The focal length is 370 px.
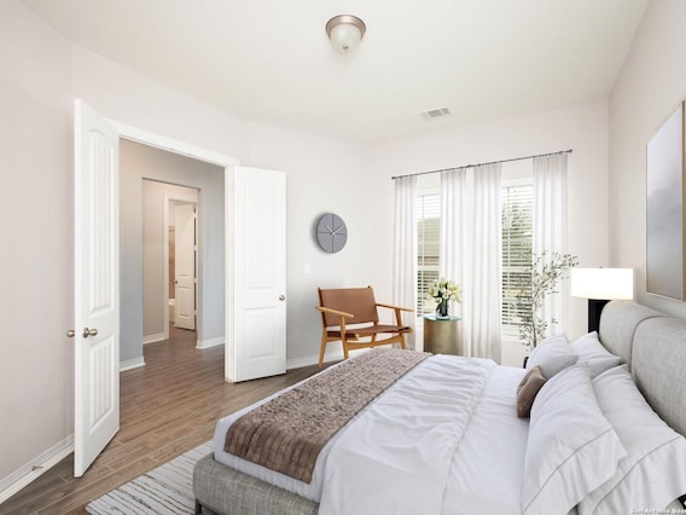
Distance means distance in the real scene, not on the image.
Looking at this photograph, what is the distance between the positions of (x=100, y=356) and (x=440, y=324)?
2985 mm

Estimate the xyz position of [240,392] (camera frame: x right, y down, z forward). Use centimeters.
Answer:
(-96, 128, 349)

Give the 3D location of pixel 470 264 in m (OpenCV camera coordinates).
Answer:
(1.46, 0.08, 4.16)

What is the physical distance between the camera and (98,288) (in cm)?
241

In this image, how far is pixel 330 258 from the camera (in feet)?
15.5

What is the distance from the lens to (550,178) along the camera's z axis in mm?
3711

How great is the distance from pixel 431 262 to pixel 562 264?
146 centimetres

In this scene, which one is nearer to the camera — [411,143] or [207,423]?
[207,423]

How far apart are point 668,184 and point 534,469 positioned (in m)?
1.48

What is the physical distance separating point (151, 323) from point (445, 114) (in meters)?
4.90

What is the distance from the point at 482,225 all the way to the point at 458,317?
1068mm

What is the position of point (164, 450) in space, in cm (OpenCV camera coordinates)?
(-117, 126, 242)

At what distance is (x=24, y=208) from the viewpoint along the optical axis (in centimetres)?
223

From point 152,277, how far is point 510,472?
540 cm

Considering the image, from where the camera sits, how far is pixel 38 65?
2330 millimetres

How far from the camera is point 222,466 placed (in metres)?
1.67

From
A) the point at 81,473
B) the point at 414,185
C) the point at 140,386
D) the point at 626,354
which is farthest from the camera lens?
the point at 414,185

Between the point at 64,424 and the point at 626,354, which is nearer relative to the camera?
the point at 626,354

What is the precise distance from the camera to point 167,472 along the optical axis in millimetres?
2165

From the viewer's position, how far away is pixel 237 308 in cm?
377

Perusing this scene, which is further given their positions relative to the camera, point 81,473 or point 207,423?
point 207,423

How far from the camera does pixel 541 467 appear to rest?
3.65ft

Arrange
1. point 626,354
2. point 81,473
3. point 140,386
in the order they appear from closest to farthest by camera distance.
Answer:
point 626,354
point 81,473
point 140,386
